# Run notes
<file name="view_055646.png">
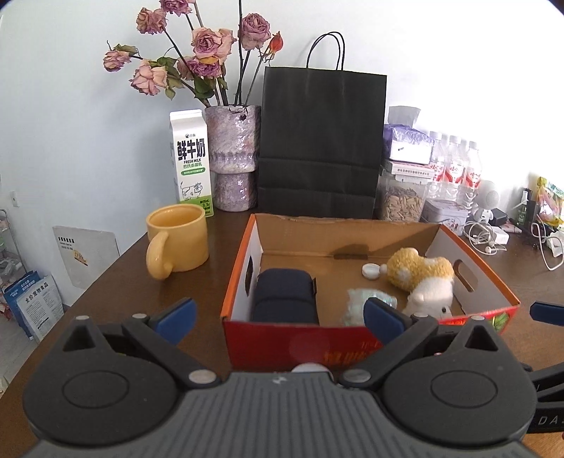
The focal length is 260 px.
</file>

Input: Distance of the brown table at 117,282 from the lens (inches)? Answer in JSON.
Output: {"answer_in": 13.5}
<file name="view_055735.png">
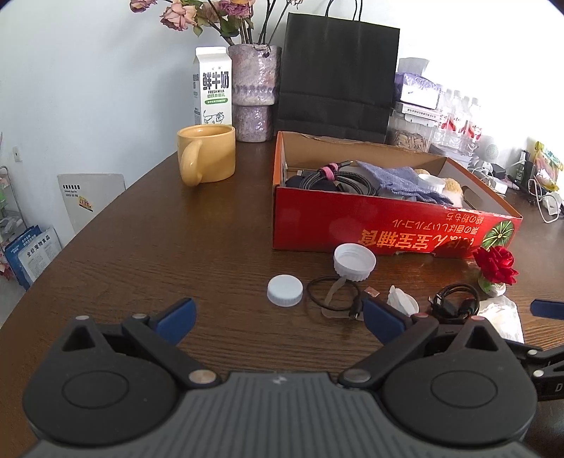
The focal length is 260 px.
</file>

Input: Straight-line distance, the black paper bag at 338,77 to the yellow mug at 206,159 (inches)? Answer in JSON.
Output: {"answer_in": 14.0}
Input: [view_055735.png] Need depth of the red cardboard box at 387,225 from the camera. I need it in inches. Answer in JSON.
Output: {"answer_in": 9.6}
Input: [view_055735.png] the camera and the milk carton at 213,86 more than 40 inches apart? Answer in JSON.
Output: {"answer": false}
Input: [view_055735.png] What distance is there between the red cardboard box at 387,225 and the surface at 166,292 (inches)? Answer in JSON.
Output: {"answer_in": 8.6}
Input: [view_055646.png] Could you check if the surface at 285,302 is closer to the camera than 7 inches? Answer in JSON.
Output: {"answer": false}
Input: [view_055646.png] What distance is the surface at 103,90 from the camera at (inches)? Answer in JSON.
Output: {"answer_in": 23.1}
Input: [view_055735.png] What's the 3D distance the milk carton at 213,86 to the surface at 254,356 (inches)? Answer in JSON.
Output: {"answer_in": 20.4}
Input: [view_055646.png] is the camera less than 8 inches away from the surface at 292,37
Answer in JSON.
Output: {"answer": false}
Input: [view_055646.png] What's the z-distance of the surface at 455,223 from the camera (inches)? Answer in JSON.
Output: {"answer_in": 20.2}
